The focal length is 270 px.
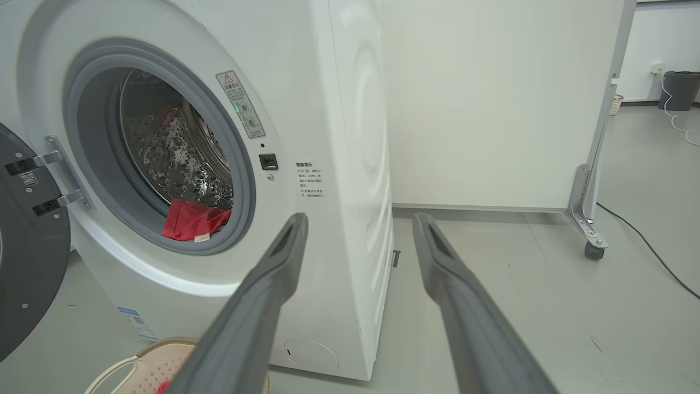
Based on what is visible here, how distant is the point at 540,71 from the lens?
2.308 ft

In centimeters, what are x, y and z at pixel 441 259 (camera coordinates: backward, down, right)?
(-8.7, 1.4, 3.1)

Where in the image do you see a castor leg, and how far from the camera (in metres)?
[593,248], 0.736 metres

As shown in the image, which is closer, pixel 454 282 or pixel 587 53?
pixel 454 282

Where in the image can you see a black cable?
[658,257]

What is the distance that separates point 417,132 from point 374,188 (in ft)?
1.411

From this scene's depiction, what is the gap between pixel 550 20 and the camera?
2.105 feet

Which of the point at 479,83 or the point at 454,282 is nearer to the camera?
the point at 454,282

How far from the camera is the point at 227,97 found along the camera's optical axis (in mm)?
321

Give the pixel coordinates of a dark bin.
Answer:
(681, 90)

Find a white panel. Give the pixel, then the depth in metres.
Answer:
(492, 110), 0.780 metres

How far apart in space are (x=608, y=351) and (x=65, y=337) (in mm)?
1377

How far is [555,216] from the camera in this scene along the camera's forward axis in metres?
0.955

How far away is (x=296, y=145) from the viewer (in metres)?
0.306

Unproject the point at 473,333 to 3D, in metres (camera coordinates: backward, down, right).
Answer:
(-0.061, 0.028, 0.030)

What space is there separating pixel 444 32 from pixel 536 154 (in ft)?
1.483

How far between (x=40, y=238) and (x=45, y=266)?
0.156ft

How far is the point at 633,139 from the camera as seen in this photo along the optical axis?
155.9cm

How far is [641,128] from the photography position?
1.729m

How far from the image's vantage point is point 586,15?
614mm

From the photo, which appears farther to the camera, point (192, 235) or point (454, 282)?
point (192, 235)
